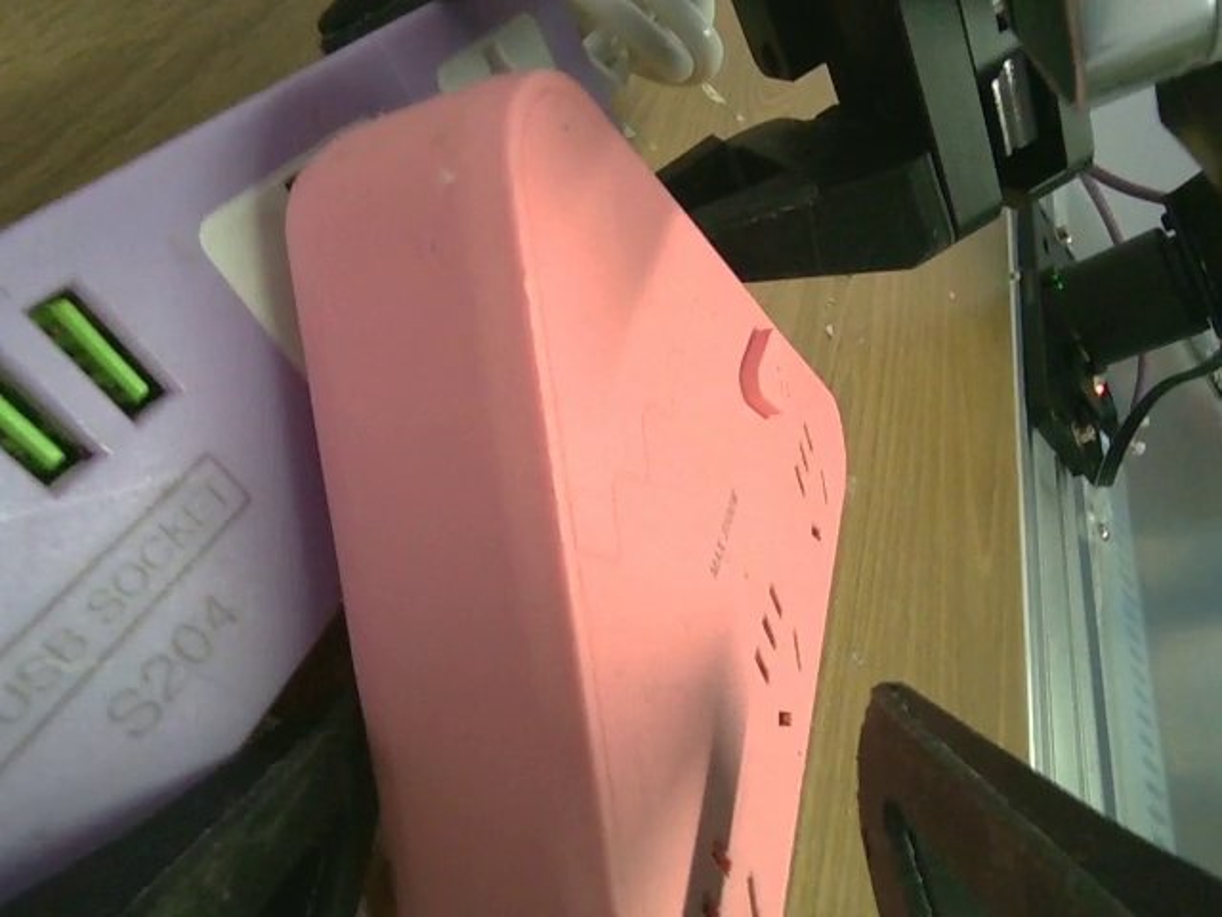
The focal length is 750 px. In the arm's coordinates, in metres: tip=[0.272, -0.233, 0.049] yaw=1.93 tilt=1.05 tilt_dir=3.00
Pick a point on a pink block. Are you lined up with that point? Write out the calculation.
Pink block: at (575, 480)
Going straight down, the gripper lands at: (614, 735)
Gap right in the picture: about -0.026 m
Gap up in the picture: about 0.020 m
Picture right, in the arm's axes = (cos(yaw), sin(yaw)) = (cos(1.93), sin(1.93)) = (-0.352, 0.936)
Picture up, in the arm's axes = (-sin(yaw), cos(yaw)) = (-0.936, -0.352)
Move = gap right * picture right + gap up * picture up = -0.026 * (-0.352, 0.936) + 0.020 * (-0.936, -0.352) = (-0.010, -0.031) m
Target = tip + move = (0.272, -0.233) + (-0.010, -0.031) = (0.262, -0.264) m
Distance to move = sqrt((-0.010)^2 + (-0.031)^2) = 0.033 m
Lined up (within 0.02 m)? 0.033 >= 0.02, so no
